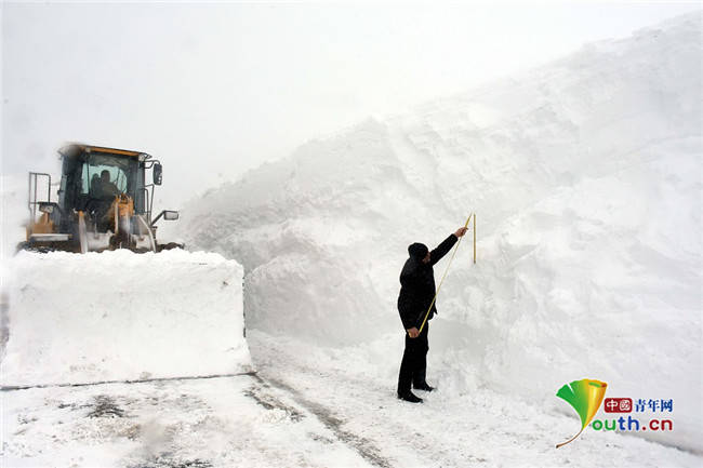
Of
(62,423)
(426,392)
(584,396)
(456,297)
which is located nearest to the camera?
(62,423)

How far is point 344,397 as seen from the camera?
482 cm

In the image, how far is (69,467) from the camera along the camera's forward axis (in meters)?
2.88

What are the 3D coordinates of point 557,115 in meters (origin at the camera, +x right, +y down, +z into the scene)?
(3.34, -1.93, 7.61)

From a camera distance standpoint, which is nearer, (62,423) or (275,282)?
(62,423)

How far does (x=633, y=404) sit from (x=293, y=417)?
2.84 m

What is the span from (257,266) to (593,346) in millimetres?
6466

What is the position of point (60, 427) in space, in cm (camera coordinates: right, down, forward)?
(-218, 145, 351)

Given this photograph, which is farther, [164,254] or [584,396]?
[164,254]

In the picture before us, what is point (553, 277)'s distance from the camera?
207 inches

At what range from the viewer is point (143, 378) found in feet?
16.0

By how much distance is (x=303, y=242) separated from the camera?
861cm

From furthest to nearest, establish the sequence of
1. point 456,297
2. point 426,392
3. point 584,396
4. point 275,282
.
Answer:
point 275,282
point 456,297
point 426,392
point 584,396

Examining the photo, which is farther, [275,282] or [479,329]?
[275,282]

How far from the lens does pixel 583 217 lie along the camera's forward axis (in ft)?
18.7

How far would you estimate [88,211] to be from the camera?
7254 millimetres

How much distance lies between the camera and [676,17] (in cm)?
766

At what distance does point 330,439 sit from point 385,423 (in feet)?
2.17

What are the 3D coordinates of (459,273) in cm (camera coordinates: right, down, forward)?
(151, 56, 658)

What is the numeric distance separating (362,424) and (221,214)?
8.15 meters

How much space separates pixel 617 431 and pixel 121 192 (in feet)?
24.0

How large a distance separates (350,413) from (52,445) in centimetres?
230

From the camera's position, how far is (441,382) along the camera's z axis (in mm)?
5242
